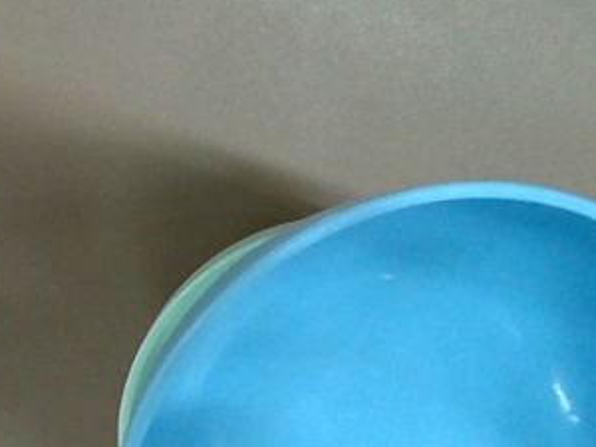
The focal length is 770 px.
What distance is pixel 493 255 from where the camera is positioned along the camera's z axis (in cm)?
18.2

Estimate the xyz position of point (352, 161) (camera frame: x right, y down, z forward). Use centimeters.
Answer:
(1.8, -2.1, 27.1)

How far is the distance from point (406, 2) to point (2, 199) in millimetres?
150

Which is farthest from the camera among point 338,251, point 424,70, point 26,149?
point 424,70

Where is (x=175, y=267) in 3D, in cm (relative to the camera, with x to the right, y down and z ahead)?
(-4.3, 1.5, 26.9)

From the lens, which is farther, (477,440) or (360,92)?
(360,92)

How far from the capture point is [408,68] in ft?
0.876

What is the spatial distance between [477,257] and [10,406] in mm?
179

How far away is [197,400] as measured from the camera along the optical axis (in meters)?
0.182

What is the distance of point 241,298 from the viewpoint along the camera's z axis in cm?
18.0

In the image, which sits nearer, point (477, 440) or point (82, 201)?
point (477, 440)

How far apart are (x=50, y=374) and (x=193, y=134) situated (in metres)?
0.102

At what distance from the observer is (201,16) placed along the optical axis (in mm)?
249

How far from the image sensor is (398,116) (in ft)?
0.888

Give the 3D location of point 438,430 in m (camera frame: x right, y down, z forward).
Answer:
(0.033, 0.050, 0.196)

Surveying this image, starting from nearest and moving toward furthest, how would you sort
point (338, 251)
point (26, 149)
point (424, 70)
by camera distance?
point (338, 251) → point (26, 149) → point (424, 70)

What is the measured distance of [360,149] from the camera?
0.889ft

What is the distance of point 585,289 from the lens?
17.7 cm

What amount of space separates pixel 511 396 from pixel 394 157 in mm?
104

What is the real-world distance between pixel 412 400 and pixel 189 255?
0.339 ft

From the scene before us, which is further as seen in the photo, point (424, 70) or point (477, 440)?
point (424, 70)

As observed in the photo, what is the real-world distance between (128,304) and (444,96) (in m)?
0.131

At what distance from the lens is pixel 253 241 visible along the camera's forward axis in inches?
9.89
